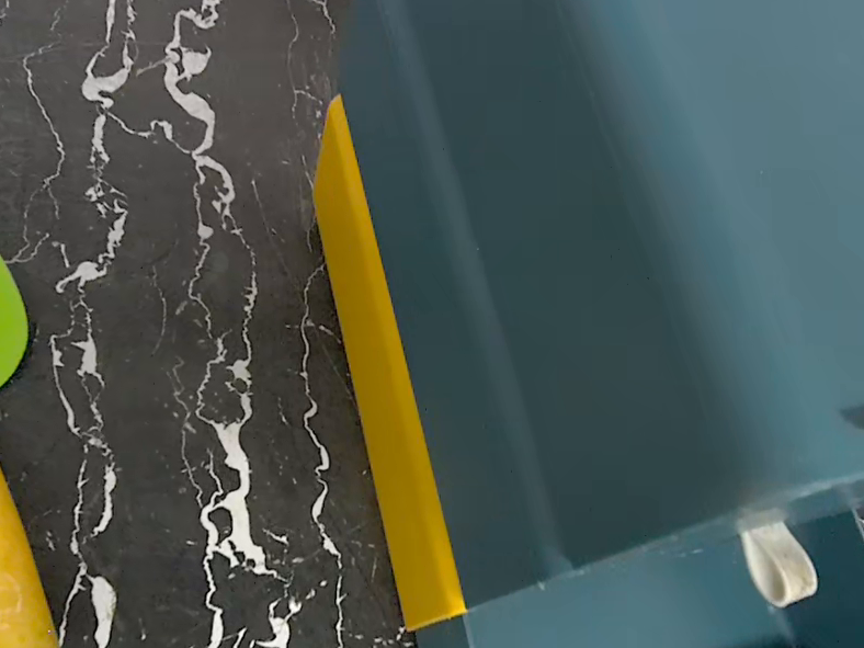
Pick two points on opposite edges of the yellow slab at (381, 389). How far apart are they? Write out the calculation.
Actual size: about 19.6 cm
Endpoints: (322, 143), (437, 621)
Size in the image = sqrt((437 - 322)^2 + (621 - 143)^2) = 492 px
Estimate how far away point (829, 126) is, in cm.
14.3
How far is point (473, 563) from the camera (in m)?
0.22
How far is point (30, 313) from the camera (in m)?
0.32
